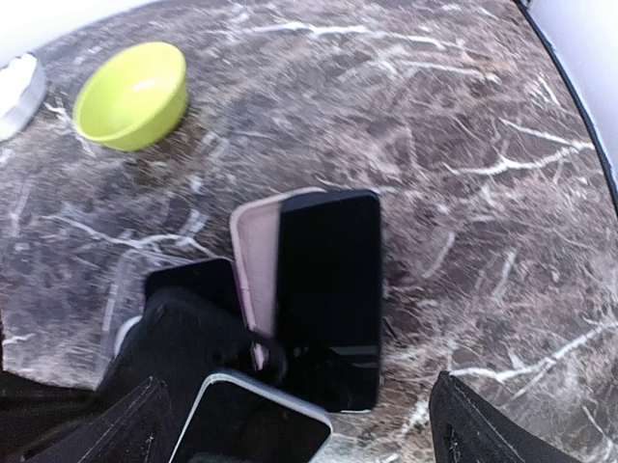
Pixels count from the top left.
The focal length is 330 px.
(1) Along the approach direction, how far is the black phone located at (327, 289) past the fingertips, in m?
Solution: 0.109 m
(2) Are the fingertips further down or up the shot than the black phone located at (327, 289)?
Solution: down
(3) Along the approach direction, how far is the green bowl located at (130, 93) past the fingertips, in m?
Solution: 0.256 m
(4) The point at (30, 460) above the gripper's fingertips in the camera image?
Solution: no
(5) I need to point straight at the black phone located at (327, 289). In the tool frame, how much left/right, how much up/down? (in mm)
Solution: right: 17 mm; down: 35 mm
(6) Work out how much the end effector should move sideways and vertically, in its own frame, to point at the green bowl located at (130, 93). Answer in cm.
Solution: left: 17.3 cm; up: 9.2 cm
